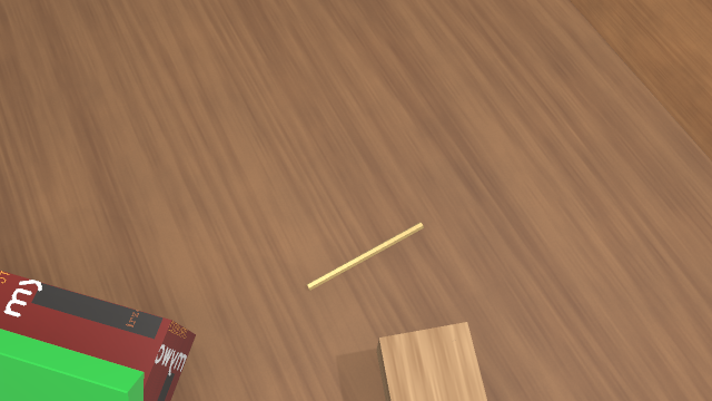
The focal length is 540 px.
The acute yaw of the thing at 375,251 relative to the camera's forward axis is 61°.
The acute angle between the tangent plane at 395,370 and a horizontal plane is 0°.
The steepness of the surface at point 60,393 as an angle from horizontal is 48°.
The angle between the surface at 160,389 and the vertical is 0°.
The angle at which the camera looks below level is 67°.
